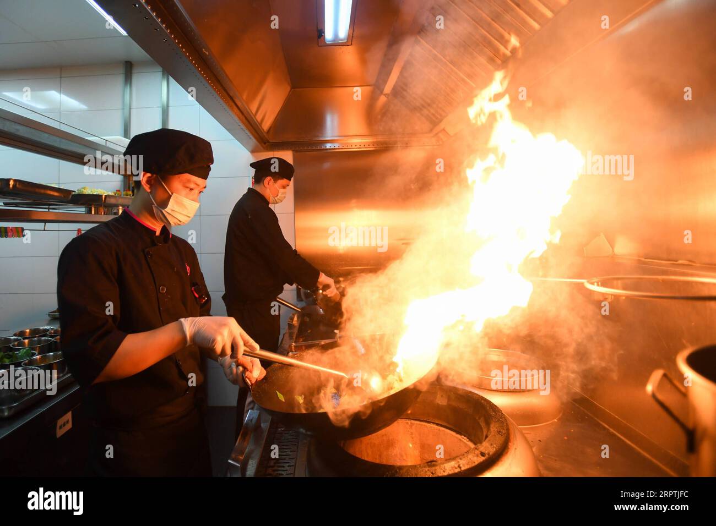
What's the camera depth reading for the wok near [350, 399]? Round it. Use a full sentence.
From the viewpoint of this photo, the wok near [350, 399] is 96 centimetres away.
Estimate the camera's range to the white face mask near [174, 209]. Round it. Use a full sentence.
From the viewpoint of this photo, the white face mask near [174, 209] is 108 centimetres away.
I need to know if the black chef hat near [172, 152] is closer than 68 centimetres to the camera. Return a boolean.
false
